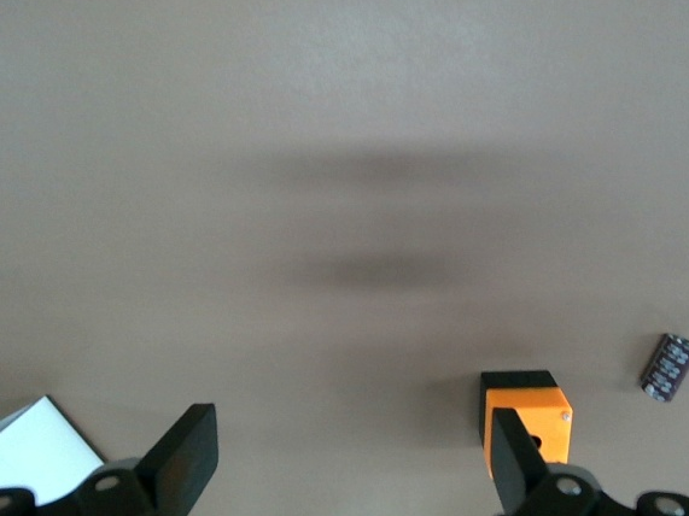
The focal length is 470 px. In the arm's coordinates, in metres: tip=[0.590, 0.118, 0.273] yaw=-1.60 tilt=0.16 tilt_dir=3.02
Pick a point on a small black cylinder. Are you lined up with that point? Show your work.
Small black cylinder: pixel (666, 364)
Going straight down, the gripper lands at: (378, 231)
Gap right in the image: about 0.278 m
Gap up in the image: about -0.132 m
Image right, in the arm's axes = (cos(yaw), sin(yaw)) = (cos(-1.60), sin(-1.60)) = (-0.029, -1.000)
Image up, in the arm's axes = (-sin(yaw), cos(yaw)) = (1.000, -0.029)
Move = gap right * image right + gap up * image up = 0.278 * (-0.029, -1.000) + (-0.132) * (1.000, -0.029) = (-0.140, -0.274) m
Target = tip + move = (0.590, 0.118) + (-0.140, -0.274) = (0.450, -0.156) m
Distance to move = sqrt((-0.140)^2 + (-0.274)^2) = 0.308 m
Lined up (within 0.02 m)? 0.308 >= 0.02, so no
